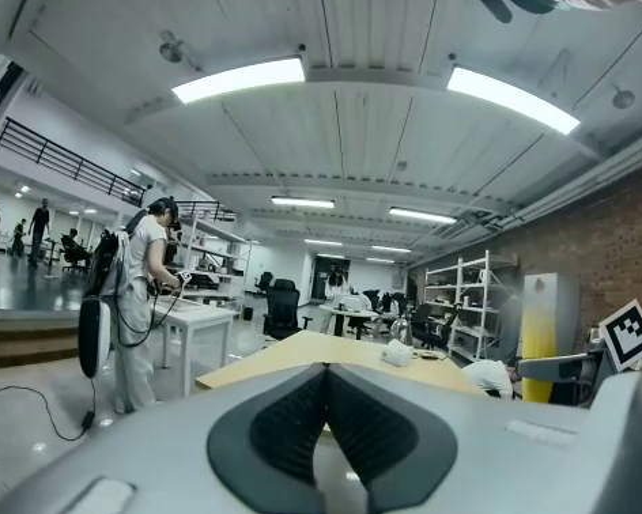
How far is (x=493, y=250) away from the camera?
3.356 metres

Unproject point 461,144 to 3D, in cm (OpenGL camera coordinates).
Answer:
(163.6, 132.8, -195.2)

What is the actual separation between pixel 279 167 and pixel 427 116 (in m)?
2.298

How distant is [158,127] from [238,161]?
133.0 cm

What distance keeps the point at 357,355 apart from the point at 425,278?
4.757 meters

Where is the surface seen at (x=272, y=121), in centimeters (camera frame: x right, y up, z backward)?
(-56.9, 160.5, -215.3)

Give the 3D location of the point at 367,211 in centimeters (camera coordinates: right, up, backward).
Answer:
(104.5, 102.4, -445.8)

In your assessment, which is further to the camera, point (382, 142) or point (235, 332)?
point (235, 332)

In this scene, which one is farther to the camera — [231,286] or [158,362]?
[231,286]

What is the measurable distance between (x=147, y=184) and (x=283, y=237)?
23.287 feet

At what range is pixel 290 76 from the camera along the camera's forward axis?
1.189 meters

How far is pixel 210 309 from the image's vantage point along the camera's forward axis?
1.563 metres

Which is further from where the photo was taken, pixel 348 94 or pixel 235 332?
pixel 235 332

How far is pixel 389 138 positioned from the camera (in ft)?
7.129

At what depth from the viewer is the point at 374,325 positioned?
186.36 inches

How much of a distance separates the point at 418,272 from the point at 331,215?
2.837 meters

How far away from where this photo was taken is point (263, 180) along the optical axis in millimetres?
3492

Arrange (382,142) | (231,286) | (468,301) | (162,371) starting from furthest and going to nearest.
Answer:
1. (231,286)
2. (468,301)
3. (382,142)
4. (162,371)

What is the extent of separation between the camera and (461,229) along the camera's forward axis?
3762 mm

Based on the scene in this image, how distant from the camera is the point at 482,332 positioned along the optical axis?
261.2cm

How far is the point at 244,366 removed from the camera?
69.3 cm

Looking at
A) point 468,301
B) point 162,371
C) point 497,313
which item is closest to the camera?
point 162,371

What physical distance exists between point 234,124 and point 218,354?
2.968 metres
